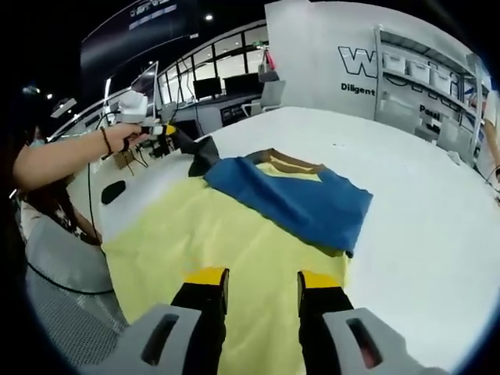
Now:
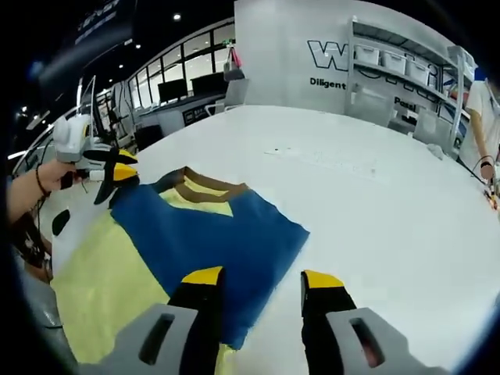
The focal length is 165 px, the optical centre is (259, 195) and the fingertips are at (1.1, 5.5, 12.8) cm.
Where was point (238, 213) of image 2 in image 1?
[326, 181]
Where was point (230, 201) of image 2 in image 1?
[318, 174]
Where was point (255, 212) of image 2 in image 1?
[337, 182]
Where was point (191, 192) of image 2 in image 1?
[283, 166]
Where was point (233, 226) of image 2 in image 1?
[325, 189]
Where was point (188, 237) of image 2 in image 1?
[295, 194]
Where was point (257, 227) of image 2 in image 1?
[341, 190]
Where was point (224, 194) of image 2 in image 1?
[311, 169]
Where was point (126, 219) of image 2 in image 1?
[224, 183]
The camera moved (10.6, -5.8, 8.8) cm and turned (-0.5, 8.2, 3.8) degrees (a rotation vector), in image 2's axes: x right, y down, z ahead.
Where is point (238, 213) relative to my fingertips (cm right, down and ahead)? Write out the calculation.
In image 1: (326, 181)
Lens distortion: too large to triangulate
Depth ≈ 21.1 cm
Right of the camera = (x − centre x) × depth ÷ focal length = (238 − 259) × 21.1 ÷ 165 = -2.7 cm
Down from the camera = (y − centre y) × depth ÷ focal length = (213 − 195) × 21.1 ÷ 165 = 2.3 cm
Offset = (right, down, depth) − fingertips = (-2.7, 2.3, 21.1) − (1.1, 5.5, 12.8) = (-3.8, -3.2, 8.3) cm
Is that point where the fingertips would close? no
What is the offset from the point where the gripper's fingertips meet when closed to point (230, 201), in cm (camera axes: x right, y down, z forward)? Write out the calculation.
In image 1: (318, 174)
Lens distortion: too large to triangulate
Depth ≈ 22.9 cm
Right of the camera = (x − centre x) × depth ÷ focal length = (230 − 259) × 22.9 ÷ 165 = -4.0 cm
Down from the camera = (y − centre y) × depth ÷ focal length = (201 − 195) × 22.9 ÷ 165 = 0.8 cm
Offset = (right, down, depth) − fingertips = (-4.0, 0.8, 22.9) − (1.1, 5.5, 12.8) = (-5.1, -4.7, 10.1) cm
Is that point where the fingertips would close? no
